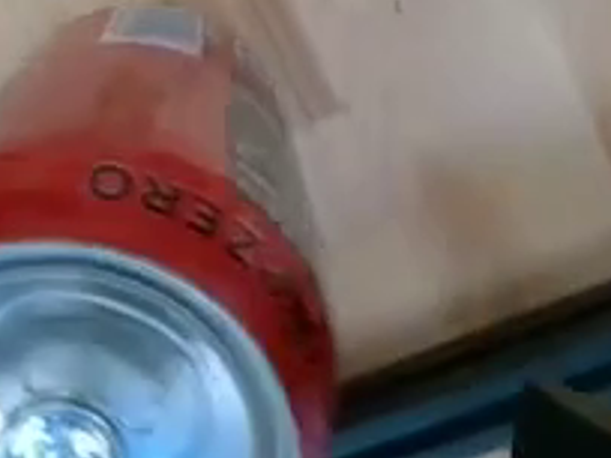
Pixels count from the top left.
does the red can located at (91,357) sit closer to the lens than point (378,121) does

yes

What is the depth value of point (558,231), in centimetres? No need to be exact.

24 centimetres.

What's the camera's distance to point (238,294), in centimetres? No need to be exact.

The camera is 11 centimetres from point (238,294).

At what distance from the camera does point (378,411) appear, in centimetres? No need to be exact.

The depth is 24 centimetres.

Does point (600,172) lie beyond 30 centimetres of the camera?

no

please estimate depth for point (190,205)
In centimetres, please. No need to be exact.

About 11 centimetres.

